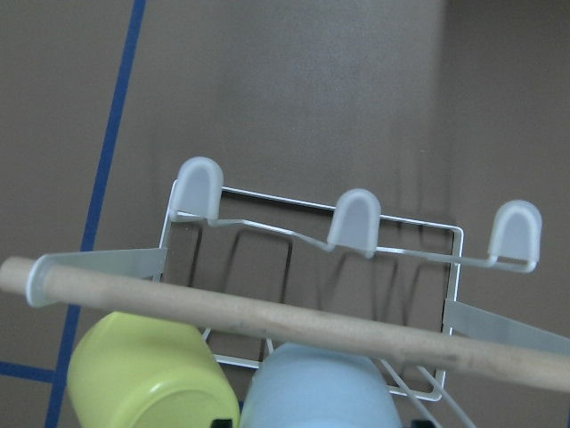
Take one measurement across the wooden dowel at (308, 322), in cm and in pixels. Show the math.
Actual span ≈ 1.3 cm
Opposite edges: (305, 344), (311, 309)
Span in pixels = sqrt((311 - 305)^2 + (344 - 309)^2) = 36 px
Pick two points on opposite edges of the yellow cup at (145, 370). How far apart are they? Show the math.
Actual span ≈ 7.2 cm
Opposite edges: (69, 370), (221, 370)
Span in pixels = 221 - 69 = 152 px
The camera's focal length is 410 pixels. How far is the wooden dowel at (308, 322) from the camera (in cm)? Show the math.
Distance from the camera = focal length * actual span / span in pixels = 410 * 1.3 / 36 = 14.8 cm
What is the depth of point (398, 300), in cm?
32.5
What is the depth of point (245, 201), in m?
0.329
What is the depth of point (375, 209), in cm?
17.3
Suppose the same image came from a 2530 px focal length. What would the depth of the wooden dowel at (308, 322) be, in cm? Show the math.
Distance from the camera = focal length * actual span / span in pixels = 2530 * 1.3 / 36 = 91.4 cm
